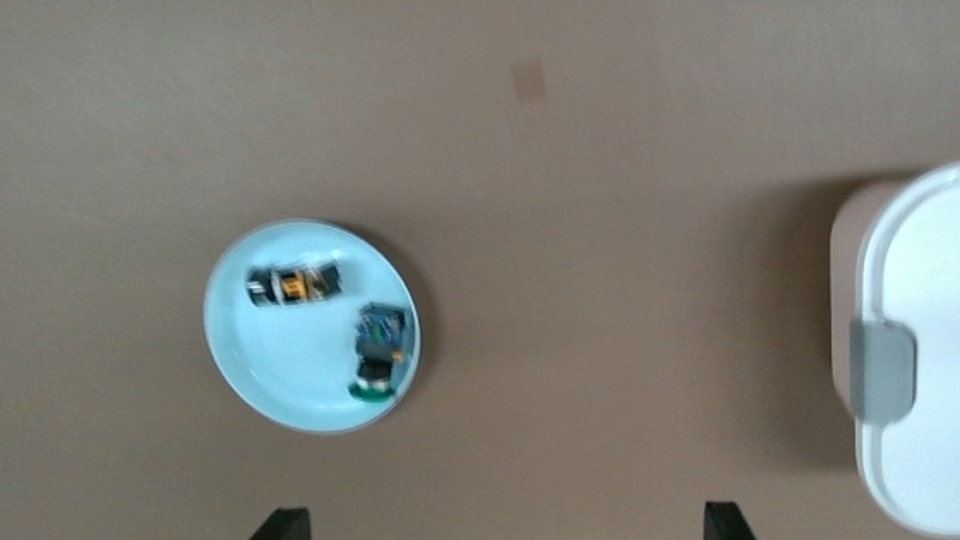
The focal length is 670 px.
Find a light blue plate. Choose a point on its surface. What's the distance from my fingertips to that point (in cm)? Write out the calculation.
Where the fingertips would meet: pixel (512, 517), depth ≈ 16.4 cm
Light blue plate: pixel (287, 357), depth ≈ 58.7 cm
Ahead = object depth - fingertip depth = 58.7 - 16.4 = 42.3 cm
Right of the fingertips ≈ -22.6 cm
Down from the fingertips ≈ 1.9 cm
Total distance = sqrt(ahead^2 + right^2 + down^2) = sqrt(42.3^2 + (-22.6)^2 + 1.9^2) = 48.0 cm
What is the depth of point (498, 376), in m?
0.579
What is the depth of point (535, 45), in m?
0.515
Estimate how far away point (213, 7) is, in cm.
52.5
